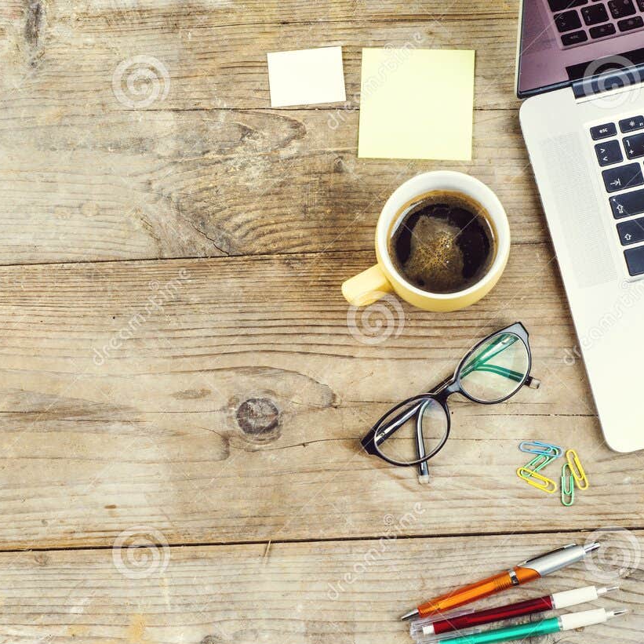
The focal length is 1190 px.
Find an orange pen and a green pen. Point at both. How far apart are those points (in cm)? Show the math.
Orange pen: at (503, 580), depth ≈ 80.1 cm
Green pen: at (516, 631), depth ≈ 80.0 cm
Difference in the image plane ≈ 3.5 cm
Depth difference = 80.1 - 80.0 = 0.1 cm
Straight-line distance = sqrt(difference in the image plane^2 + depth difference^2) = sqrt(3.5^2 + 0.1^2) = 3.5 cm
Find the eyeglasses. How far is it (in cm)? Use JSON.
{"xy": [432, 410], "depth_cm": 81.5}
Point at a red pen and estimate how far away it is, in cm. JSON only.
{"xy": [507, 613], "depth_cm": 80.1}
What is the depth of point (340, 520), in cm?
81.6
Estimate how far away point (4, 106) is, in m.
0.84
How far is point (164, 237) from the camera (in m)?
0.83
